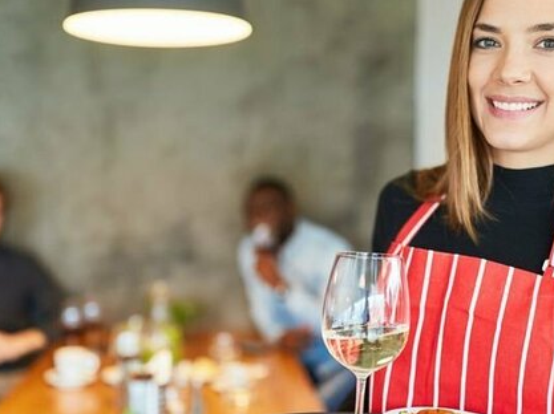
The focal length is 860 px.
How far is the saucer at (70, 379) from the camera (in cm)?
298.0
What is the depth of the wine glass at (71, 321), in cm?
357.8
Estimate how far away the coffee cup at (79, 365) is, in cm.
303.9
